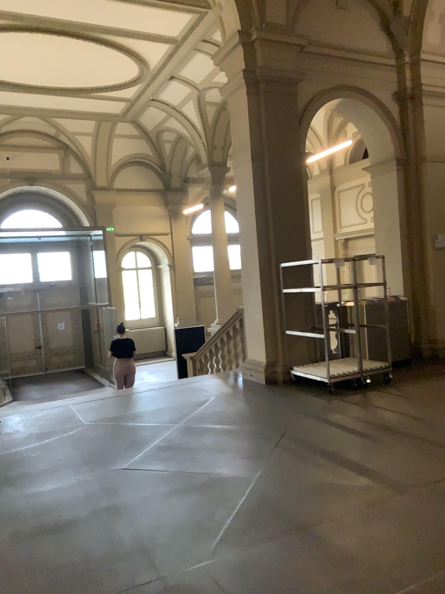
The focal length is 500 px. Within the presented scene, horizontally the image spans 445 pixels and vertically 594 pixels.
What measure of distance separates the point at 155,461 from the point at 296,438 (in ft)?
4.14

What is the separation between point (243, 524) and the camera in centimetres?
300

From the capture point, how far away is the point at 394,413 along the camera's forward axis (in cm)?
498

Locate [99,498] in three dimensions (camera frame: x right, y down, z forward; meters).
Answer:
(-0.88, 1.44, 3.52)

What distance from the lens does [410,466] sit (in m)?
3.69

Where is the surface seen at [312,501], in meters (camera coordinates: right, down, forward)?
(0.58, 1.34, 3.23)

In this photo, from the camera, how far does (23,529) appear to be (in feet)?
10.4

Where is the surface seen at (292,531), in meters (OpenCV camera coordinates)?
(0.40, 1.37, 2.88)

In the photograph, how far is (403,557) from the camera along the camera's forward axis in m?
2.57

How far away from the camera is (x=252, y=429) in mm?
4781

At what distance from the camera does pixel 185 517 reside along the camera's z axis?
10.3 ft

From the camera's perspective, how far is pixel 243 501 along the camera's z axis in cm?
330

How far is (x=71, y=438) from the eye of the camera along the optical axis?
16.1ft

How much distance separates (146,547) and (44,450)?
2.17 m
